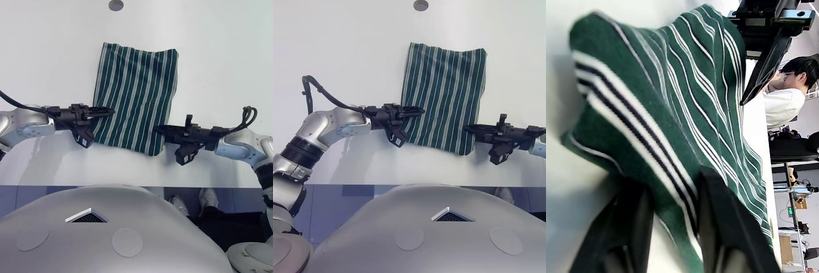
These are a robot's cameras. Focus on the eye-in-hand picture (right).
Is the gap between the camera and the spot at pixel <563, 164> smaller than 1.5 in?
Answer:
Nope.
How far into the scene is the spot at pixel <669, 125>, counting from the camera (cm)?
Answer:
7.7 cm, roughly.
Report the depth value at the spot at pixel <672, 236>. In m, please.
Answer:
Depth: 0.092 m.
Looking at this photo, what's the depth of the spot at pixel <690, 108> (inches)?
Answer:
Somewhere near 5.3 in.
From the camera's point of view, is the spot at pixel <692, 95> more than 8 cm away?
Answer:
Yep.
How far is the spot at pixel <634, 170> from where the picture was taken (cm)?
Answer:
Looks like 7.4 cm.
